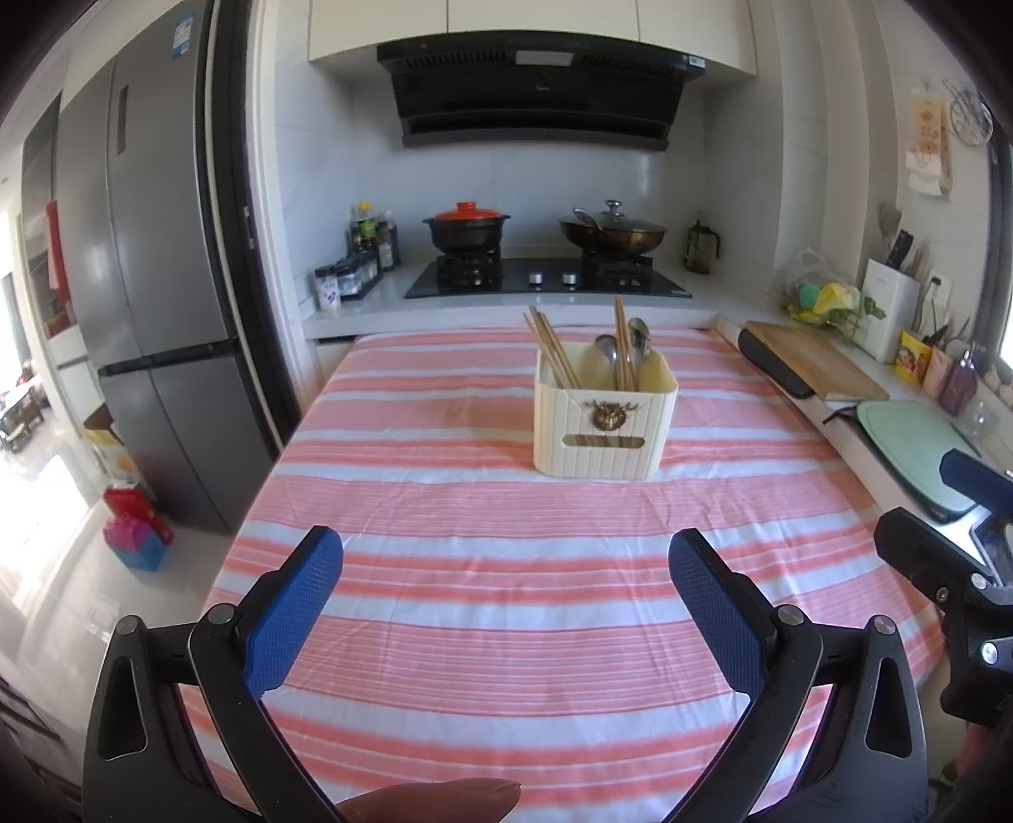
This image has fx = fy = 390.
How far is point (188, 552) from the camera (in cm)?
114.4
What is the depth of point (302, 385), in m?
0.870
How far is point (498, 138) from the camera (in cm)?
101.6
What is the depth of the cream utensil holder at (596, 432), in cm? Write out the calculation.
Physical size ≈ 15.4 cm
Edge pixels: (535, 409), (672, 414)
Apparent size = sqrt((672 - 535)^2 + (414 - 409)^2) = 137 px
Depth = focal length * physical size / apparent size = 390 * 15.4 / 137 = 43.8 cm
